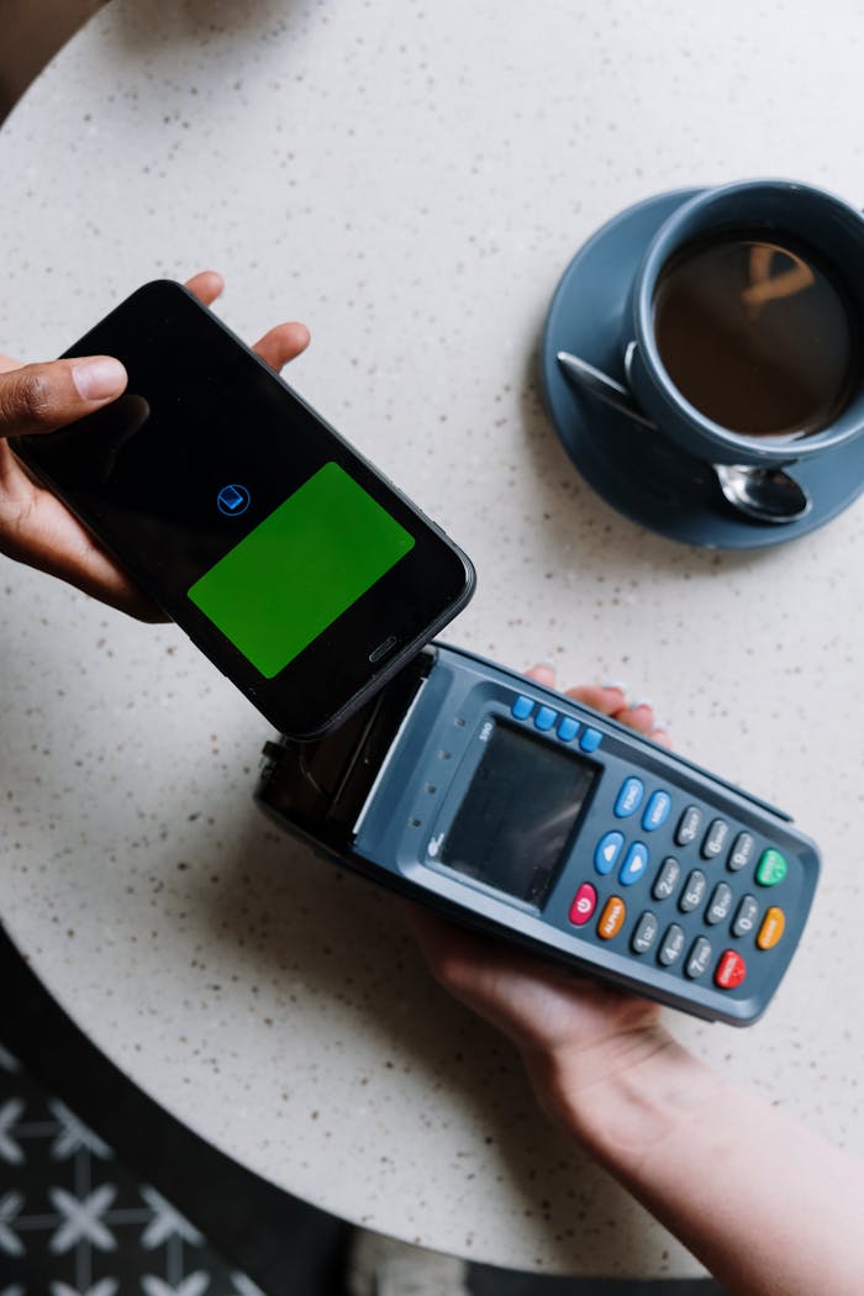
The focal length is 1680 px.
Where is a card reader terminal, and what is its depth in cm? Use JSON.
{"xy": [556, 833], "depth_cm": 58.0}
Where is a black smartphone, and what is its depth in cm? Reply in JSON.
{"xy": [251, 517], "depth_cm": 55.4}
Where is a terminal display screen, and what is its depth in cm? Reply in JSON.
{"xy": [519, 814], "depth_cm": 57.6}
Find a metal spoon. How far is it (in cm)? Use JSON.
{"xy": [731, 478], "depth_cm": 60.4}
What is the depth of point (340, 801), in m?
0.558
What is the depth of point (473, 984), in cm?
60.8
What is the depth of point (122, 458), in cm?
56.3
